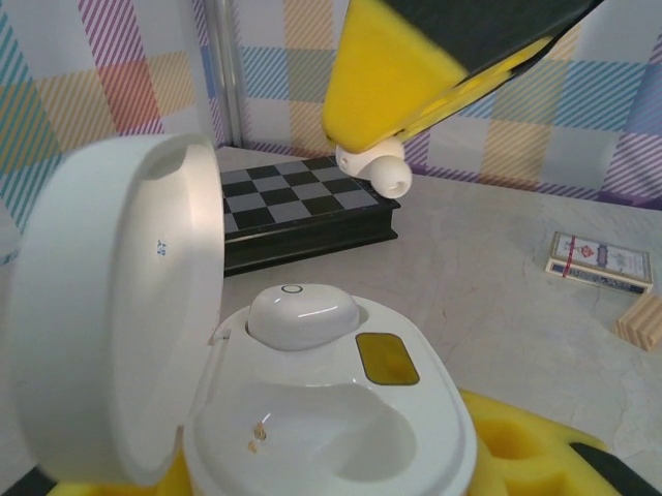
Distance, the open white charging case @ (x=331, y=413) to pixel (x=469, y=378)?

approximately 28.2 centimetres

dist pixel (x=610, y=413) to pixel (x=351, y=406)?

approximately 30.9 centimetres

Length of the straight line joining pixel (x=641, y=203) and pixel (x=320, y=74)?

approximately 54.1 centimetres

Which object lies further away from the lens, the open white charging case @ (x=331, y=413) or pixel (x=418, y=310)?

pixel (x=418, y=310)

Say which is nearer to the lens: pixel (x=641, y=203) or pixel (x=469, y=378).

pixel (x=469, y=378)

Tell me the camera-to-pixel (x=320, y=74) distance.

approximately 70.1 centimetres

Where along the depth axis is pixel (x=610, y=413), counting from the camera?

approximately 27.8 centimetres

